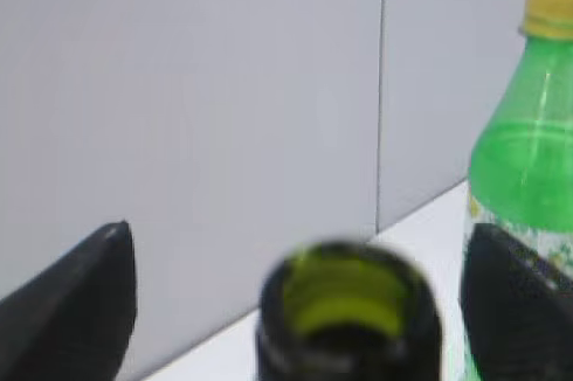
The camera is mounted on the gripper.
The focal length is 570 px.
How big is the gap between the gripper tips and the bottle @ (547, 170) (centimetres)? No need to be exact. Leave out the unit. 14
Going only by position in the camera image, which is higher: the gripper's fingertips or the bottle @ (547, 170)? the bottle @ (547, 170)
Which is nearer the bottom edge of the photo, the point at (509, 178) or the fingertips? the fingertips
